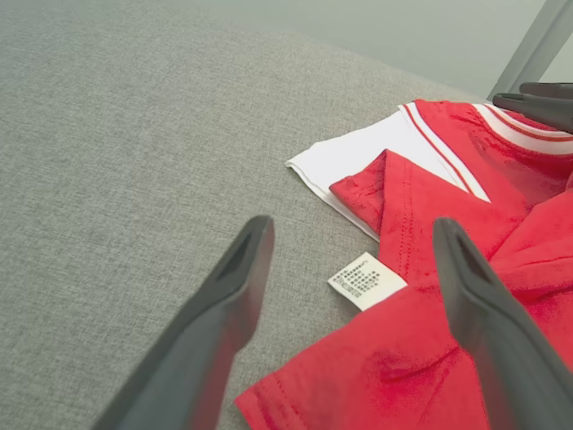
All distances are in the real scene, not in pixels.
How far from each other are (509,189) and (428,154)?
64 mm

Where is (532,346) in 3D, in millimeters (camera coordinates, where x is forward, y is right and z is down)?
(63, 42, 23)

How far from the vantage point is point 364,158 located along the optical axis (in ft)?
0.863

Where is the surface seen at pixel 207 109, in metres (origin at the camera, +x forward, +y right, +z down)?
(0.271, -0.052, -0.070)

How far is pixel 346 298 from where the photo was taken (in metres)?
0.194

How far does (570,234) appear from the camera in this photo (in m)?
0.205

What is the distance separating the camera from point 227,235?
0.674 ft

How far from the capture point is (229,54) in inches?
13.18

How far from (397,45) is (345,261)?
23.59 inches

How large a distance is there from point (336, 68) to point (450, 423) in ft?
1.008

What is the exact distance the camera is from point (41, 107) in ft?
0.800

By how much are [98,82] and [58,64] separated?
0.108 feet

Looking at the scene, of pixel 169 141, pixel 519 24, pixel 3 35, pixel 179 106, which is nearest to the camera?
pixel 169 141

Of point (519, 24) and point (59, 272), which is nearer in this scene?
point (59, 272)

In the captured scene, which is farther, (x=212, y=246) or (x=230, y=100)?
(x=230, y=100)

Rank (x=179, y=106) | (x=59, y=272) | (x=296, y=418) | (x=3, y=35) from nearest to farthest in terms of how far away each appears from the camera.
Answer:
(x=296, y=418)
(x=59, y=272)
(x=179, y=106)
(x=3, y=35)

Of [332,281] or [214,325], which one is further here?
[332,281]

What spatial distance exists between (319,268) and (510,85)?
2.240ft

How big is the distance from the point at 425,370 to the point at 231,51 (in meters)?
0.287

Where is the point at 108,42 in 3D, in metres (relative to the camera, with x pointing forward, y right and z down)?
(0.310, -0.132, -0.130)

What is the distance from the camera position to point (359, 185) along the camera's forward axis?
9.19 inches

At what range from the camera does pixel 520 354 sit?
63mm

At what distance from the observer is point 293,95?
1.007 ft
